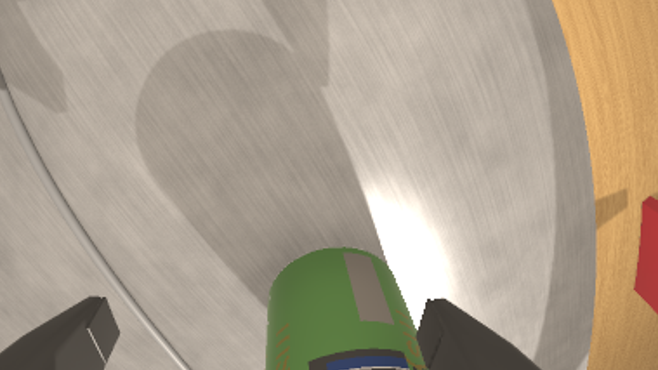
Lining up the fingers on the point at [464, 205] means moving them 102 mm to the right and 4 mm up.
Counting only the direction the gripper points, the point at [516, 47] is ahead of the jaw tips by 79 mm.
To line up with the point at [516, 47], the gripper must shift right.
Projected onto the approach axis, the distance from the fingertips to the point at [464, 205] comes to 77 mm.
